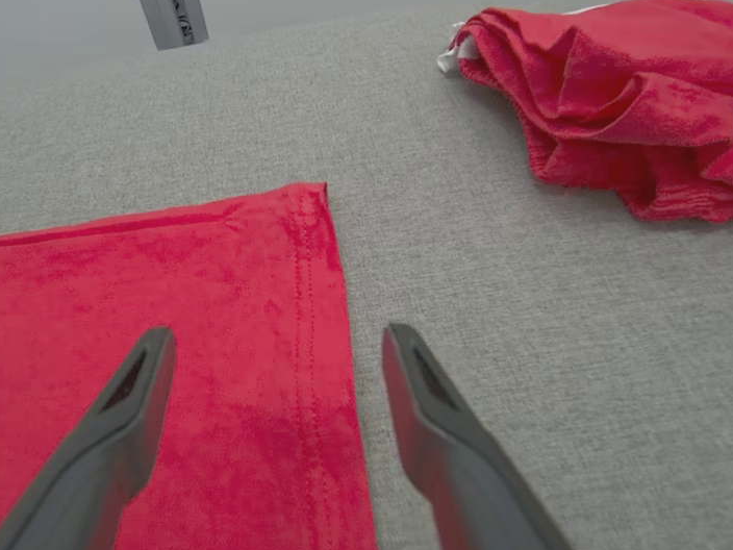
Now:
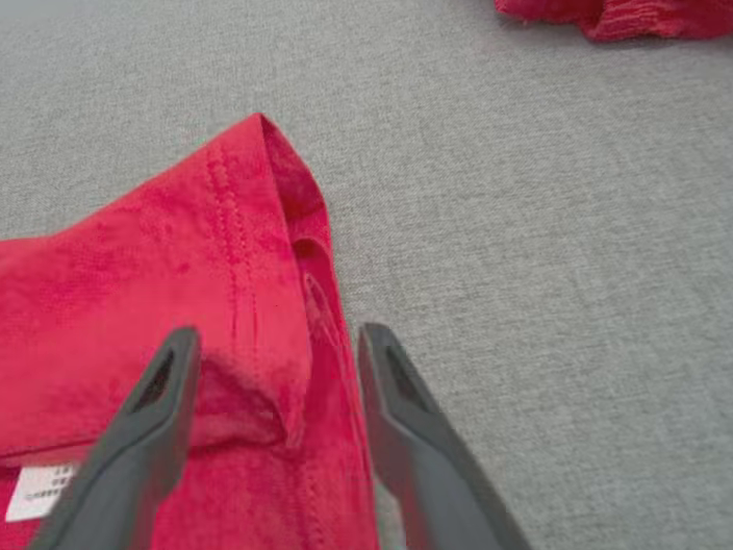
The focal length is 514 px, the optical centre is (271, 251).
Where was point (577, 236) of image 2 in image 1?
[643, 493]
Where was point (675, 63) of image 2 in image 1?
[727, 255]
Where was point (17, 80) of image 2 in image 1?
[3, 197]
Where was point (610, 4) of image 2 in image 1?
[663, 192]
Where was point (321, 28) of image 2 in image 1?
[340, 167]
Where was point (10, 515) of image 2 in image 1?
out of view
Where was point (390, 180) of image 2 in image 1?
hidden
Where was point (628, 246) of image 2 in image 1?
[699, 510]
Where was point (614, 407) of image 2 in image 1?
out of view
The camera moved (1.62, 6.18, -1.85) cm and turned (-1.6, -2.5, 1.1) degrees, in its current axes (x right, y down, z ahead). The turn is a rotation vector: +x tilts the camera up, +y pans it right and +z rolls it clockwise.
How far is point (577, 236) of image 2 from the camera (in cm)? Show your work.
Match in image 1: (643, 493)
Lens distortion: too large to triangulate
Depth by eye ≈ 14.7 cm
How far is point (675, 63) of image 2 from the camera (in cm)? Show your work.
Match in image 1: (727, 255)
Lens distortion: too large to triangulate
Depth by eye ≈ 18.2 cm
